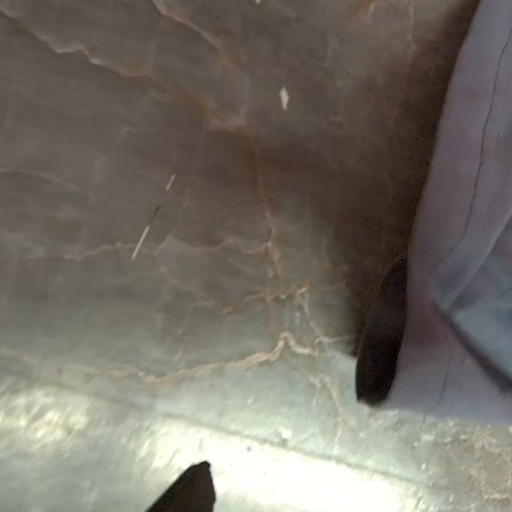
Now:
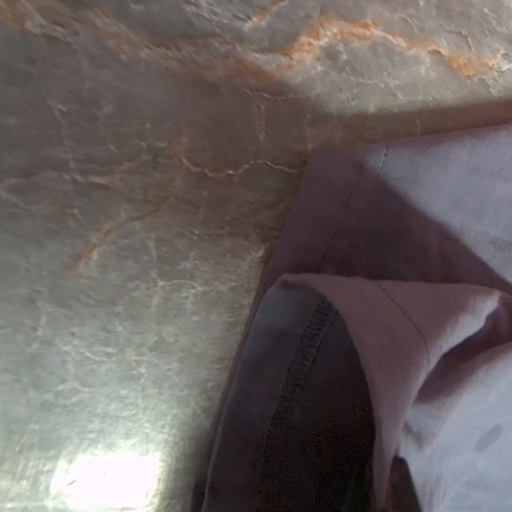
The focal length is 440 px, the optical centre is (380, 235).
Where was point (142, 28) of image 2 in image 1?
out of view
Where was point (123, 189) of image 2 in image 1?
out of view
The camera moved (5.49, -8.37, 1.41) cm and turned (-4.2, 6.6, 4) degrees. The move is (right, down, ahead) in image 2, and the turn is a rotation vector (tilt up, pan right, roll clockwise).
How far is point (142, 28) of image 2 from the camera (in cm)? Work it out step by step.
Same point in image 1: out of view, so can't triangulate
Estimated depth ≈ 11.9 cm
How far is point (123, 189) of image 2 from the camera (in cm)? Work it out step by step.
Same point in image 1: out of view, so can't triangulate
Estimated depth ≈ 12.2 cm
